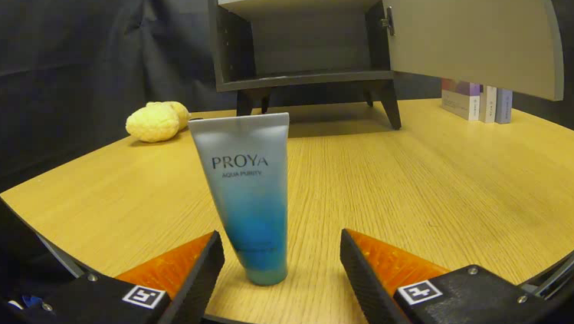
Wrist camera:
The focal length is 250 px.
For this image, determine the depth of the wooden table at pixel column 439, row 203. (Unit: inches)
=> About 9.1 inches.
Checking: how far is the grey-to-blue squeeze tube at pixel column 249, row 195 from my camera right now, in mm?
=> About 121 millimeters.
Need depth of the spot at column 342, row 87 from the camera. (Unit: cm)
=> About 84.8 centimeters.
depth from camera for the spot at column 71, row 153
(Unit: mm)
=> About 658 millimeters.
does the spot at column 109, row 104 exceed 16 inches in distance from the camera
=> Yes.
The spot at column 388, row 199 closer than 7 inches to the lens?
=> No.
